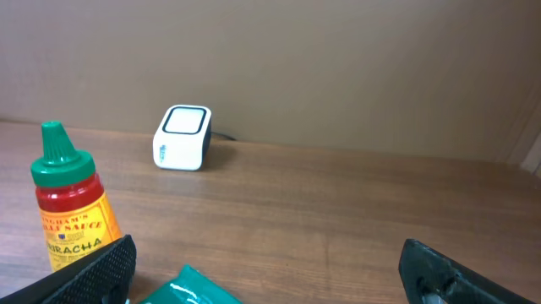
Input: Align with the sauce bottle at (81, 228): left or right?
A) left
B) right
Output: A)
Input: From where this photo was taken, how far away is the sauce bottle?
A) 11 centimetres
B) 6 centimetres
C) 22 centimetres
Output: C)
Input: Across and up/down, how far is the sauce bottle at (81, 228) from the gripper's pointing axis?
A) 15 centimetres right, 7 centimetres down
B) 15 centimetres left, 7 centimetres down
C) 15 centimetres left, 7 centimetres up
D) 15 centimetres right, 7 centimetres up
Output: B)
